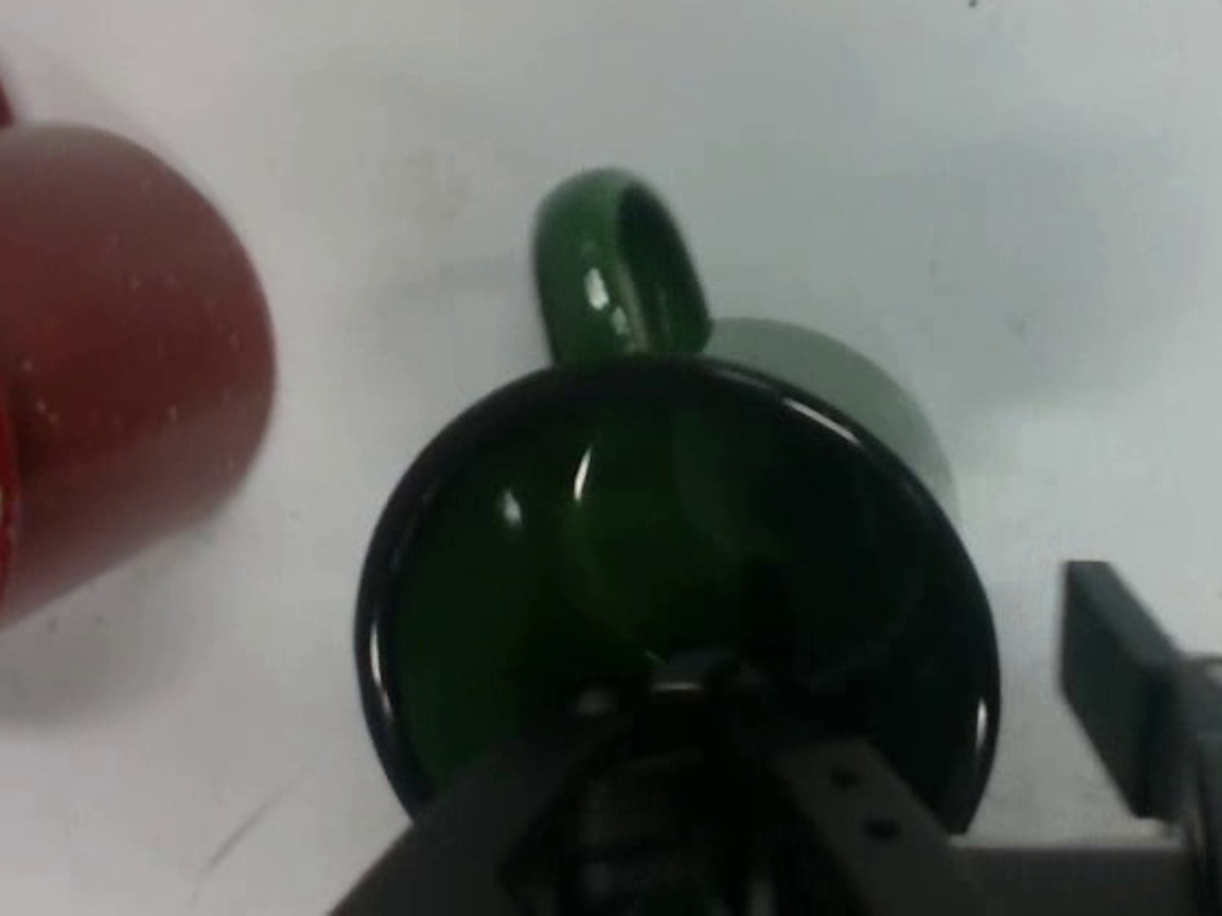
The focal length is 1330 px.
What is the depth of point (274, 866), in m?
0.311
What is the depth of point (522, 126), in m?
0.263
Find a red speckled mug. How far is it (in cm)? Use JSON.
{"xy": [113, 344], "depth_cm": 23.4}
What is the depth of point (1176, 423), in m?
0.251
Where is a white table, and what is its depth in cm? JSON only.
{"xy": [989, 80], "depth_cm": 24.5}
